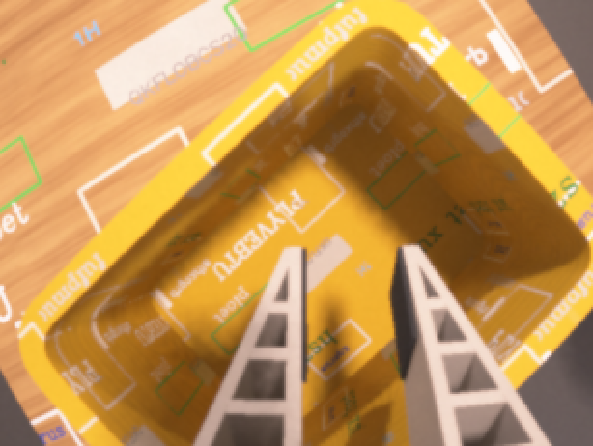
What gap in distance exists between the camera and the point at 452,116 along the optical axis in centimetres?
11.8

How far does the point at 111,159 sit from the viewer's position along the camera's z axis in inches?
7.55

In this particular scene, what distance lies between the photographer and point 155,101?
191 millimetres

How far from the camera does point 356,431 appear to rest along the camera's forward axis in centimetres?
13.7

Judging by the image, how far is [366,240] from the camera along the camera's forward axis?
0.185 meters

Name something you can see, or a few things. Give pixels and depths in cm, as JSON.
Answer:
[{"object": "bin", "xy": [350, 215], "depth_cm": 18.5}]

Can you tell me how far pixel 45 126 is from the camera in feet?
0.633
